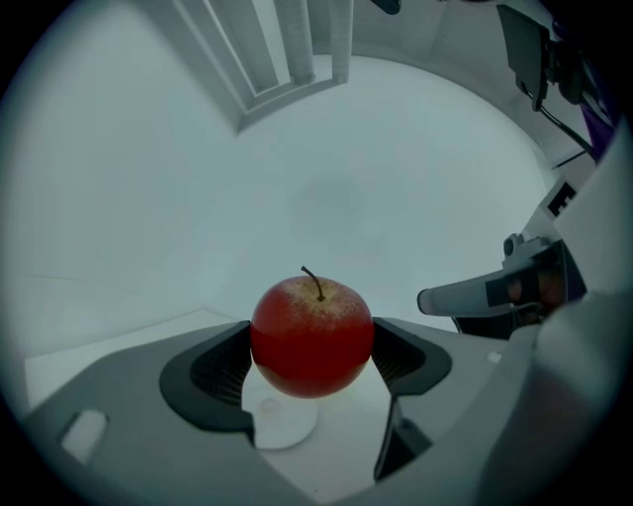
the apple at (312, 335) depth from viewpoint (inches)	2
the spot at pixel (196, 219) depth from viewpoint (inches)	18
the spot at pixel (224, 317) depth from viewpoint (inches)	19
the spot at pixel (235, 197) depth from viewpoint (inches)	21
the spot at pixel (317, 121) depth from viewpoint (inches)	21
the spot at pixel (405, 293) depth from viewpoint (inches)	18
